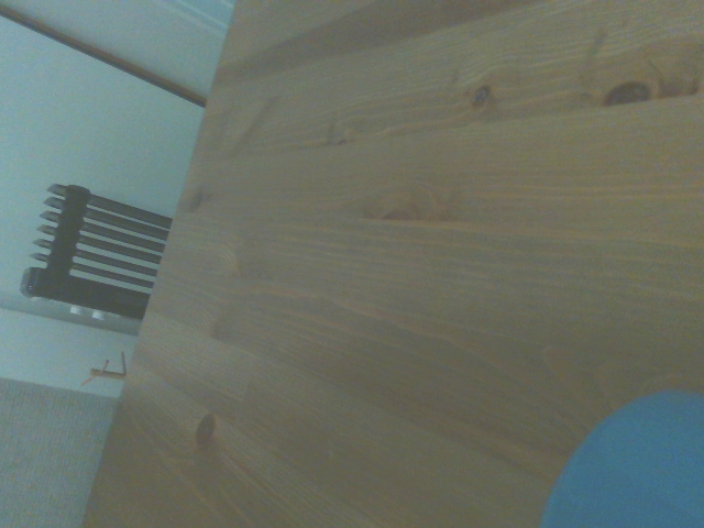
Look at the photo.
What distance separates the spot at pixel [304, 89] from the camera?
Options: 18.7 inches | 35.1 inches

18.7 inches

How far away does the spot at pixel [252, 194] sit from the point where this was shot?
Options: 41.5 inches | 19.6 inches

19.6 inches

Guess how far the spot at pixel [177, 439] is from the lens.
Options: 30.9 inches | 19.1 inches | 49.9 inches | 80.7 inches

19.1 inches

